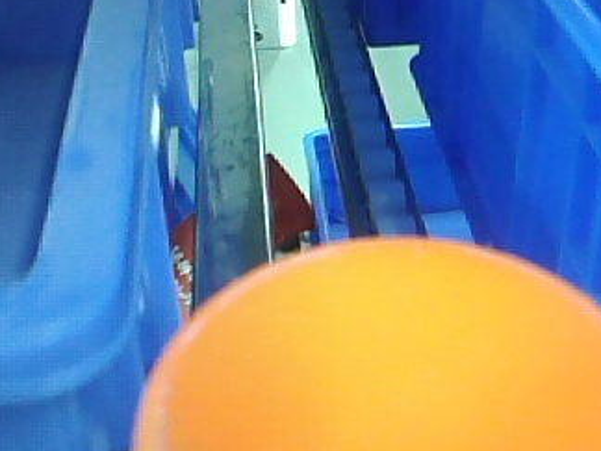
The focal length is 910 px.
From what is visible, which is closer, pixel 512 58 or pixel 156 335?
pixel 156 335

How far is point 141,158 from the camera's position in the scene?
0.219 metres

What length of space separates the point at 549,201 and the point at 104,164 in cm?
18.9

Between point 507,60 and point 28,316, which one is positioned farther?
point 507,60

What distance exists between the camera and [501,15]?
0.378 metres

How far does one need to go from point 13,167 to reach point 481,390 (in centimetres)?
46.5

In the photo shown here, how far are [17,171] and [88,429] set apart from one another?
331 millimetres

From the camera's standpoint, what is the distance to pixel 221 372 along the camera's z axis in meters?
0.084

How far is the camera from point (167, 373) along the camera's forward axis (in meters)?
0.085

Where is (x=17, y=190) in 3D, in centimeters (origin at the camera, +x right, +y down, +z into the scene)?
(-14.7, -1.8, 49.7)

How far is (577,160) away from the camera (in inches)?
11.77

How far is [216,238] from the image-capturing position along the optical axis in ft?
1.392

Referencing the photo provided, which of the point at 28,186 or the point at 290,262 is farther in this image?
the point at 28,186

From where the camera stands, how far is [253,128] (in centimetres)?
50.9

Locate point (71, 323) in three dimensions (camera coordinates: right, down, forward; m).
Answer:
(-0.042, 0.018, 0.174)

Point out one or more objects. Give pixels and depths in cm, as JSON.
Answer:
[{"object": "orange cylinder", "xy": [407, 438], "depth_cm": 7.8}]

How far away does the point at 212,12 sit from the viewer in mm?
627
